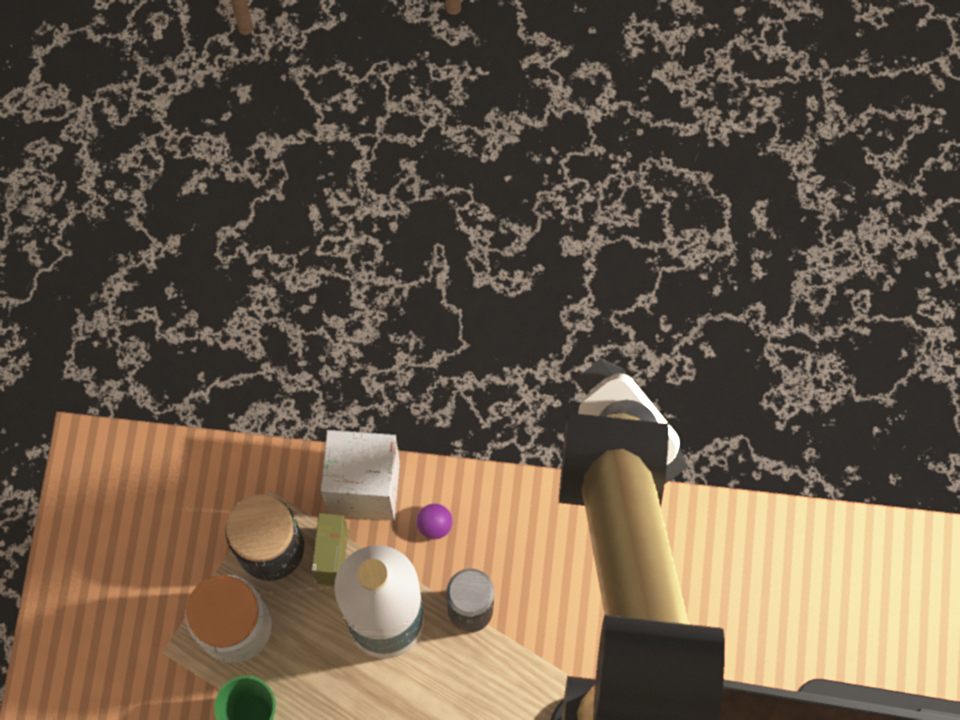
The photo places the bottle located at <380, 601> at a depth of 190cm.
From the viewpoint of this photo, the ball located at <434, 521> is 216cm away.
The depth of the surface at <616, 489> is 151cm.
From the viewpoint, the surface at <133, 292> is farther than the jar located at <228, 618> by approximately 119cm.
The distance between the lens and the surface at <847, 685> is 214cm.
